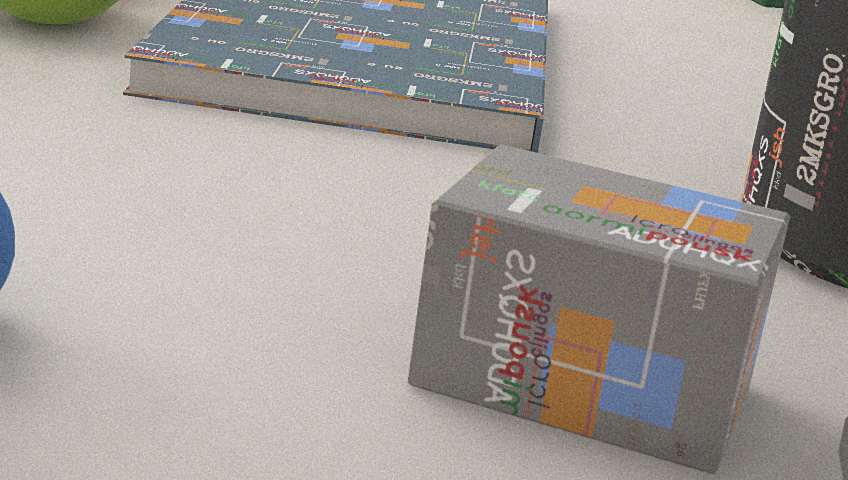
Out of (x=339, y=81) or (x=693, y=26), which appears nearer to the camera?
(x=339, y=81)

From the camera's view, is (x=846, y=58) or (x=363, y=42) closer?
(x=846, y=58)

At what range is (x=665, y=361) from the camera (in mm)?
299

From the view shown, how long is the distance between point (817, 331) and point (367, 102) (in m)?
0.170

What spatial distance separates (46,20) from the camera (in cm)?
53.3

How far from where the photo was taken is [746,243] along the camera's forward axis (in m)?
0.306

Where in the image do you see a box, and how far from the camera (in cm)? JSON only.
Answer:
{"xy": [596, 303], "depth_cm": 30.1}

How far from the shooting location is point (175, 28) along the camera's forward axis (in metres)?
0.512

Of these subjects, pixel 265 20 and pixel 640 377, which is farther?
pixel 265 20

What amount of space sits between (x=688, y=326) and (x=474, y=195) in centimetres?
5.3

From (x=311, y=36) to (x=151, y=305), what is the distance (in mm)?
202

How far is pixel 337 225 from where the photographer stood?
1.320 ft

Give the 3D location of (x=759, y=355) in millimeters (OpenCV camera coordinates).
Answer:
(82, 28, 360)

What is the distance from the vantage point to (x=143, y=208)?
1.301 feet

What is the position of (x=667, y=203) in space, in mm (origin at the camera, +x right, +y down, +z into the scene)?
(53, -8, 322)

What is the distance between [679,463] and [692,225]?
0.050 metres

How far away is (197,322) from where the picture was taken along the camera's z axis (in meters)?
0.339

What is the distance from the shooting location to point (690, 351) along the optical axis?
29.7 centimetres
